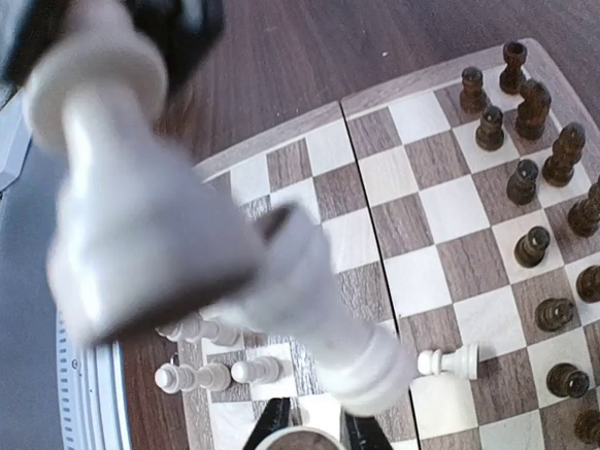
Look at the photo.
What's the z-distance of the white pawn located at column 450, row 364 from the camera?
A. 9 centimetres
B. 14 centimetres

B.

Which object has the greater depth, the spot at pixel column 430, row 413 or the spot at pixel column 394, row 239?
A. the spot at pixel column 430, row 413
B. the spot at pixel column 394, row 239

B.

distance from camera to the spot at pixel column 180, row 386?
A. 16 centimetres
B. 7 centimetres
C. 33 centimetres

A.

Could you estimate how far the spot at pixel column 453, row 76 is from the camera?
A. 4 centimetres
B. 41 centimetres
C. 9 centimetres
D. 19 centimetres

D.

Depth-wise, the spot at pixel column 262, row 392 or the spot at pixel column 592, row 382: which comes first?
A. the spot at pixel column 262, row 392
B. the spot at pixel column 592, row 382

B.

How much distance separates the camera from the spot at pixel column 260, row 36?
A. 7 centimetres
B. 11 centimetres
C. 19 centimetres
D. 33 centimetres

D.

